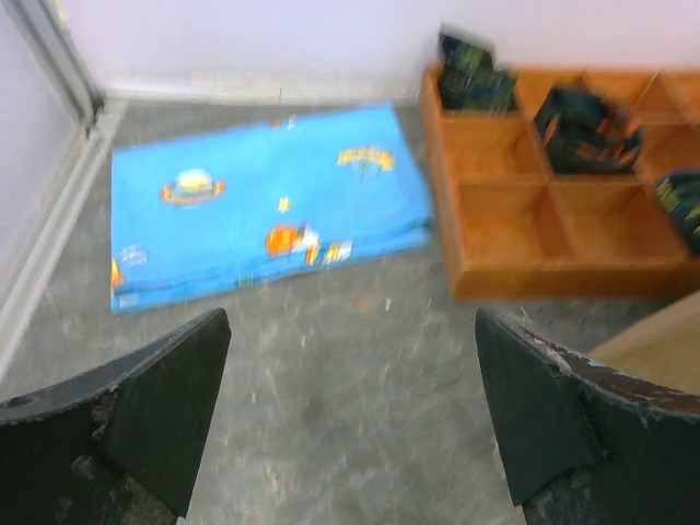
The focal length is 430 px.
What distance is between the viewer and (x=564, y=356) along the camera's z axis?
9.7 cm

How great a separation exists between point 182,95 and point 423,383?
0.41m

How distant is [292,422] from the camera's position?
288mm

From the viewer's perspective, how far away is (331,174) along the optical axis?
407 millimetres

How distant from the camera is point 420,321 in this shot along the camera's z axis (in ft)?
1.09

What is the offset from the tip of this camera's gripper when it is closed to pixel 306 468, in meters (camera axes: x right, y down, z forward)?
(-0.030, 0.113, 0.123)

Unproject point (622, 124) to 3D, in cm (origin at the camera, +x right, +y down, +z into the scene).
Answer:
(23.3, -12.0, 37.0)

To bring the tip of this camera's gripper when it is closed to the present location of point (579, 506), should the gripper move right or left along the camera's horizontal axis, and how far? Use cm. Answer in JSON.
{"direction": "right", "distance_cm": 4.5}

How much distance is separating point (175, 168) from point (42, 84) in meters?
0.19

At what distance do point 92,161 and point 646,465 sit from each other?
19.77 inches

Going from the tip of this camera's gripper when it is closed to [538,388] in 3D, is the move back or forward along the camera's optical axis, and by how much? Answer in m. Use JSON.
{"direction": "back", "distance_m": 0.053}

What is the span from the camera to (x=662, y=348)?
7.28 inches

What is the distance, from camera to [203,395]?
12.3 centimetres

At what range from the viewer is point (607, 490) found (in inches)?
2.80

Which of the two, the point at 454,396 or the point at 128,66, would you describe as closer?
the point at 454,396

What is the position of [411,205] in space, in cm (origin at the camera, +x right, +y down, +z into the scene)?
(5.0, -5.2, 39.1)

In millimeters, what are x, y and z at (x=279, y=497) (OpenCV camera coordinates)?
(-48, 146, 262)

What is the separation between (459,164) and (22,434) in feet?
1.37

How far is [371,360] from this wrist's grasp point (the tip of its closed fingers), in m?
0.17

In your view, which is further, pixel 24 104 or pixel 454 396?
pixel 24 104

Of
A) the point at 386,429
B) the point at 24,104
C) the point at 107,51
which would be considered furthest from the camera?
the point at 107,51

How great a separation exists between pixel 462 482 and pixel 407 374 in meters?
0.08

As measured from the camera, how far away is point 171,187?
0.39 meters

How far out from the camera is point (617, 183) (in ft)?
1.17

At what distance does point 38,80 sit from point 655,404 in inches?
22.49

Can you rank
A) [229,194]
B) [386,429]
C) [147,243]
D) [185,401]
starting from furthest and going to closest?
[229,194]
[147,243]
[386,429]
[185,401]
